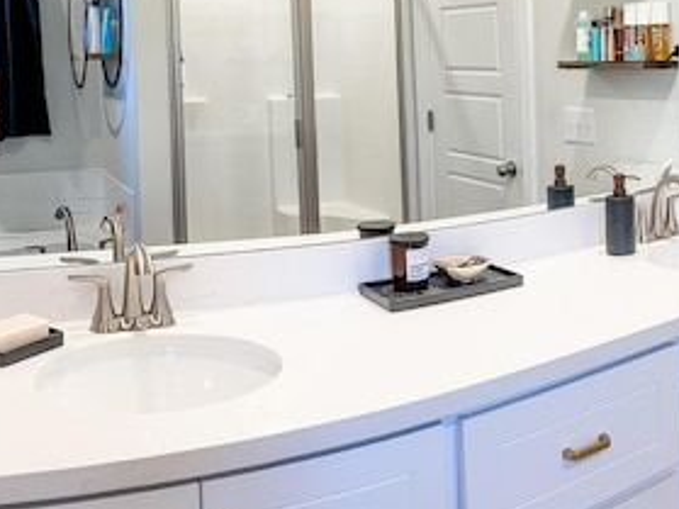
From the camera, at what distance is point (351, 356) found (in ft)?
5.33

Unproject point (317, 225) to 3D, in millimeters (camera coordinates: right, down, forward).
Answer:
(-44, -64, 2049)

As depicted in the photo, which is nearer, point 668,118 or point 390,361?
point 390,361

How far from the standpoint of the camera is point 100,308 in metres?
1.78

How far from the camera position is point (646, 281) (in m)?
2.06

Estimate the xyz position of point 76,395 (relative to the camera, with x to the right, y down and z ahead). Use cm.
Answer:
(-43, 23, 166)

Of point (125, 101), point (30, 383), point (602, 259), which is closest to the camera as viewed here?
point (30, 383)

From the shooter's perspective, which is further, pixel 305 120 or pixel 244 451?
pixel 305 120

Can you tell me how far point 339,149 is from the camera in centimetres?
207

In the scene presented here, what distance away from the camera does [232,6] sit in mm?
1908

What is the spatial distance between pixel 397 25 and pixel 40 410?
3.80 ft

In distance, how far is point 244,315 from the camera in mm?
1895

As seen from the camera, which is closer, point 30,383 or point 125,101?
point 30,383

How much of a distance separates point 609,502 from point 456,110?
96cm

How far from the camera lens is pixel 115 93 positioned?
5.99 feet

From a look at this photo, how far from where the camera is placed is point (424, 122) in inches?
86.6

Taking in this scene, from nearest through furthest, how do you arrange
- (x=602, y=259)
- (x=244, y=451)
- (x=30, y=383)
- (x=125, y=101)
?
(x=244, y=451)
(x=30, y=383)
(x=125, y=101)
(x=602, y=259)

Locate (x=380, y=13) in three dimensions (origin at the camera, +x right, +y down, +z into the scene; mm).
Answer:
(92, -533, 2105)

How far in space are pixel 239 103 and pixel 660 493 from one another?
110cm

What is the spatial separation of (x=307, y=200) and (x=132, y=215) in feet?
1.20

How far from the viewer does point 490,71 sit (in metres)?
2.31

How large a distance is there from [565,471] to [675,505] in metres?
0.35

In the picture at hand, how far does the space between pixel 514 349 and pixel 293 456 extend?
18.3 inches
